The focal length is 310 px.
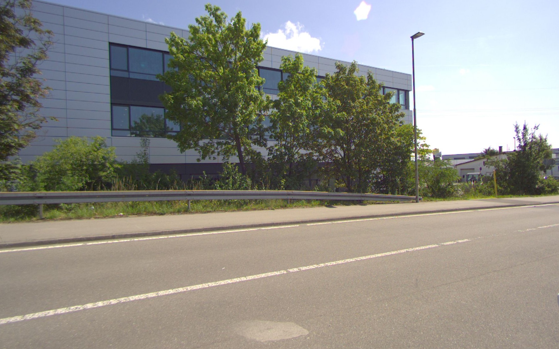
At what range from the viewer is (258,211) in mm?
10490

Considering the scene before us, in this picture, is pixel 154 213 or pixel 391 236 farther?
pixel 154 213

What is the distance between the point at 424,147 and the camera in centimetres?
1787

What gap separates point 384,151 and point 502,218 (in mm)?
7244

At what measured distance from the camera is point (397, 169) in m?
17.1

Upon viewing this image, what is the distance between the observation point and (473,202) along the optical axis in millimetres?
15099

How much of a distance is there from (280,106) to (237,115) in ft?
7.99

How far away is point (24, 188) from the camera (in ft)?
28.2

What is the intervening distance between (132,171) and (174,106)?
3.12 meters

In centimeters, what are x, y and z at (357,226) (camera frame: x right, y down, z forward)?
(218, 141, 858)

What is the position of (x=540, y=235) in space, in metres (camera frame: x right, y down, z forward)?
(6.42, 1.46, 7.65)

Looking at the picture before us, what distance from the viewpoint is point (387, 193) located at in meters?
15.2

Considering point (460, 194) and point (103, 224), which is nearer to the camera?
point (103, 224)

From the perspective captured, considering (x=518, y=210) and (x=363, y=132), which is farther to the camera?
(x=363, y=132)

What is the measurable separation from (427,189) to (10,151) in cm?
2063

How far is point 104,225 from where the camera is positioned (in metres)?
7.32

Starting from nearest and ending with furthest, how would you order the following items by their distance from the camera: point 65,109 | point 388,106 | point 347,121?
point 388,106 → point 347,121 → point 65,109

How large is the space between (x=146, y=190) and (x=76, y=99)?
16.4 metres

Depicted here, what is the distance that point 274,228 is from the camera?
8.13m

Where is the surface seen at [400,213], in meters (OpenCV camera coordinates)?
(4.46, 1.38, 11.34)

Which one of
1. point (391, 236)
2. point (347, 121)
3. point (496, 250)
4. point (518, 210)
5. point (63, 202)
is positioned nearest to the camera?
point (496, 250)

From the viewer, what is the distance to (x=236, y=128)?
12668 mm

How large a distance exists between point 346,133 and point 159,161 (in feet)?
49.7
